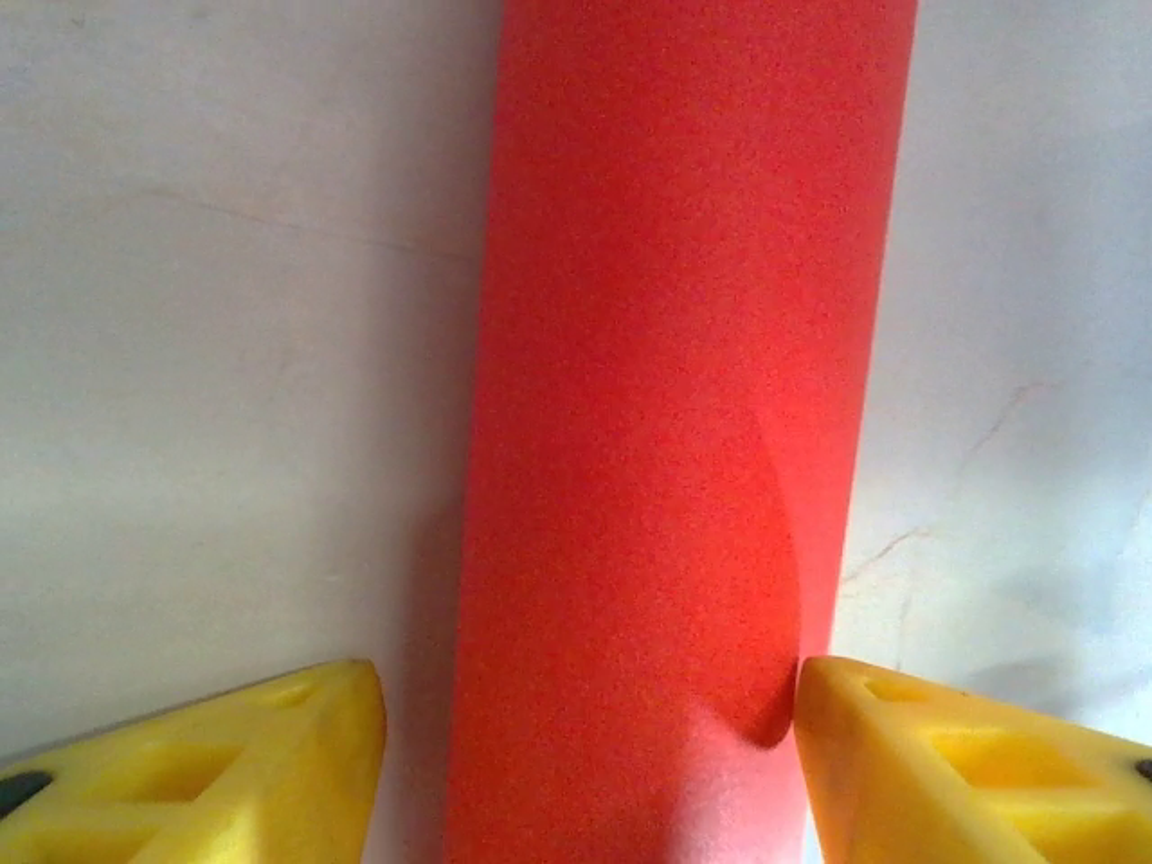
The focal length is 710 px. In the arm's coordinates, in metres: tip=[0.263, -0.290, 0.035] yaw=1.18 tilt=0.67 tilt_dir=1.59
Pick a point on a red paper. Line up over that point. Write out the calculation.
Red paper: at (697, 152)
Going straight down, the gripper lands at: (588, 694)
Offset right in the picture ≈ 0.010 m
Offset up in the picture ≈ 0.067 m
Picture right, in the arm's axes = (cos(yaw), sin(yaw)) = (cos(1.18), sin(1.18)) = (0.381, 0.925)
Picture up, in the arm's axes = (-sin(yaw), cos(yaw)) = (-0.925, 0.381)
Move = offset right × picture right + offset up × picture up = 0.010 × (0.381, 0.925) + 0.067 × (-0.925, 0.381) = (-0.058, 0.035) m
Goal = tip + move = (0.263, -0.290) + (-0.058, 0.035) = (0.205, -0.255) m
Length of the move = √((-0.058)² + 0.035²) = 0.068 m
Lined up before moving (within 0.02 m)? 0.068 ≥ 0.02, so no
